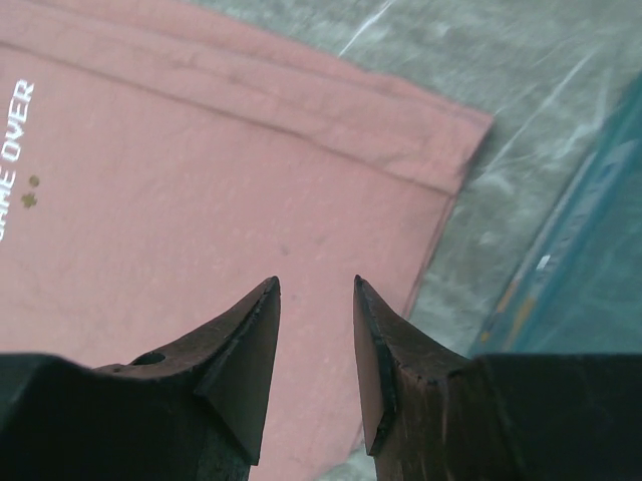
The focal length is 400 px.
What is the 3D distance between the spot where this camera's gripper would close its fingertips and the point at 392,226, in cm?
11.9

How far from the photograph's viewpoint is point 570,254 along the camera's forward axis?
249 millimetres

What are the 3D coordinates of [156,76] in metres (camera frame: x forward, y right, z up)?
(0.259, -0.114, 0.107)

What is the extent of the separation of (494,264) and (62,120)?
0.304 metres

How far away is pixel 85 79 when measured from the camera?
0.262m

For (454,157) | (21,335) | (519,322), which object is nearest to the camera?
(454,157)

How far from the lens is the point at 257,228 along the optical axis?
0.865 feet

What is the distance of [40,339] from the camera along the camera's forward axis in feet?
0.942

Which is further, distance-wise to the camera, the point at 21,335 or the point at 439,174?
the point at 21,335

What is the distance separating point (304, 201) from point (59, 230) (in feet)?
0.577

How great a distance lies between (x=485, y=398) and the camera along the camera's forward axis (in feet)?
0.110

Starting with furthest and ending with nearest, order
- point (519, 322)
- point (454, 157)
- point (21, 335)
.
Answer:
point (21, 335) → point (519, 322) → point (454, 157)

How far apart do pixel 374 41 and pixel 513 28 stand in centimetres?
8.4

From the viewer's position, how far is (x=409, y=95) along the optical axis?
0.808 ft

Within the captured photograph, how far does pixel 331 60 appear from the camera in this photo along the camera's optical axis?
0.815 feet

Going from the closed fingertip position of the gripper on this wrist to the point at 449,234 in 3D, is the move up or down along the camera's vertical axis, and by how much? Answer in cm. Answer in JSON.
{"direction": "up", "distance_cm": 2.1}

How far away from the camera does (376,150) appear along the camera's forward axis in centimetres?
24.8

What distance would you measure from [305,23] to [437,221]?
0.151m

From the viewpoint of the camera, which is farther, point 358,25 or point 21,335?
point 21,335

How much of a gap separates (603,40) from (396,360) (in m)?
0.261

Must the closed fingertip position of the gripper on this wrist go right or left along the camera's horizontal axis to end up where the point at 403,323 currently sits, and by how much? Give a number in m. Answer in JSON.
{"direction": "right", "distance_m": 0.024}

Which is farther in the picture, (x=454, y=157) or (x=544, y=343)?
(x=544, y=343)

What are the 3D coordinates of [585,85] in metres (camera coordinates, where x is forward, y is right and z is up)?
(0.237, 0.156, 0.093)

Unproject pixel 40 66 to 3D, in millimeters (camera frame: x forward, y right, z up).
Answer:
(263, -194, 116)

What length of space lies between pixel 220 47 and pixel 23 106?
0.143m

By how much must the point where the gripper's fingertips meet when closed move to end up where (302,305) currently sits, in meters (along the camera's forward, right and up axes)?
(0.117, -0.013, -0.026)

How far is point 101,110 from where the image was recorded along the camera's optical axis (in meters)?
0.263
